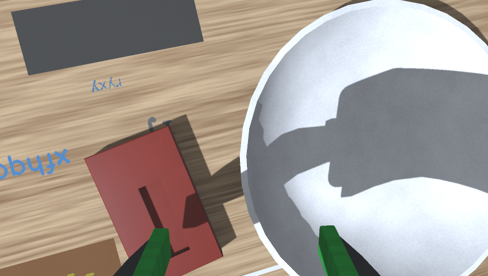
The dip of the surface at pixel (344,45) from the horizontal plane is 42 deg.
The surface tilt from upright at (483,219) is 36 deg.
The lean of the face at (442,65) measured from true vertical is 48 deg.
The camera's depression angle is 81 deg.
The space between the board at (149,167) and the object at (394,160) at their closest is 3 cm.
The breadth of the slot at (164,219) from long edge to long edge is 1 cm.
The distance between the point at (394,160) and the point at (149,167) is 14 cm.
